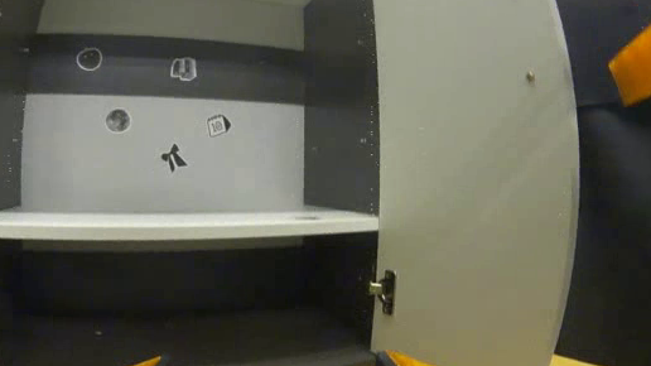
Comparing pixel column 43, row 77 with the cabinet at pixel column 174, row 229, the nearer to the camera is the cabinet at pixel column 174, row 229.
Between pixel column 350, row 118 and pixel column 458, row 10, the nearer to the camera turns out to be pixel column 458, row 10.
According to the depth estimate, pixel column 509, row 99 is 302 mm from the camera.
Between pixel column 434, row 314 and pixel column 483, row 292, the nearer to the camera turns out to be pixel column 483, row 292.
